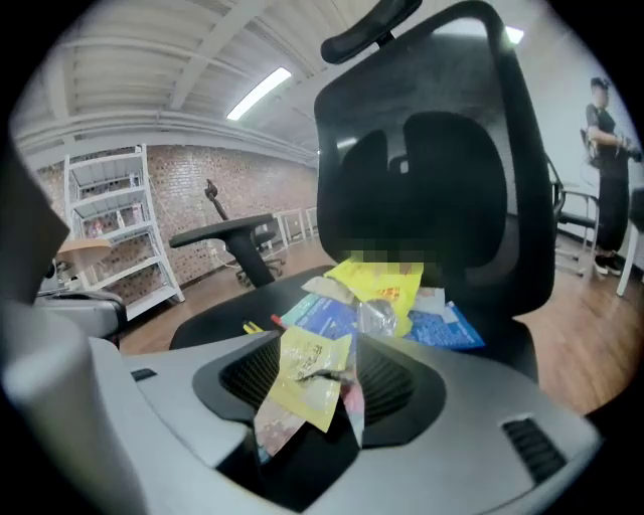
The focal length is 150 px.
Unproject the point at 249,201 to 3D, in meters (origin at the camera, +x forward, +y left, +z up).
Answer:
(3.036, 1.451, 1.303)

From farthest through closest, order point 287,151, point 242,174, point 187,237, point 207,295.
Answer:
1. point 287,151
2. point 242,174
3. point 207,295
4. point 187,237

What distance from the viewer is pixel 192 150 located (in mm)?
1872

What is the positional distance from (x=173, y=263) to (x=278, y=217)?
2100mm

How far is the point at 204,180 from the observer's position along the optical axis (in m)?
2.162

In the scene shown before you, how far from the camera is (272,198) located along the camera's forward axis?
11.945 feet

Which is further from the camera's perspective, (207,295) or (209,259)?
(209,259)

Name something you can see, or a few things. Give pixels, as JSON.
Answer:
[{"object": "pale-yellow packet", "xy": [302, 387]}, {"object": "pinkish wrapper", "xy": [270, 435]}]

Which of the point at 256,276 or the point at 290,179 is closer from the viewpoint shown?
the point at 256,276

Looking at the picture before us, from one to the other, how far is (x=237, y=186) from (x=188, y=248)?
160.9 cm

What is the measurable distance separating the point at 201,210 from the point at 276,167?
2462 millimetres

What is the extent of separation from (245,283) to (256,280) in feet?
4.958

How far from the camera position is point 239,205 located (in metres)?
2.848

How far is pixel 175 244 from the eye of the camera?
252 millimetres

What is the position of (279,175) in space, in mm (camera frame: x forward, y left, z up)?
(3830, 1013, 2382)

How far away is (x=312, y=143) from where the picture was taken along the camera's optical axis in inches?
151.62

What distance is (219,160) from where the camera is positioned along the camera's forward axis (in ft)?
7.749

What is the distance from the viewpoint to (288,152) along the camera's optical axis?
12.735ft
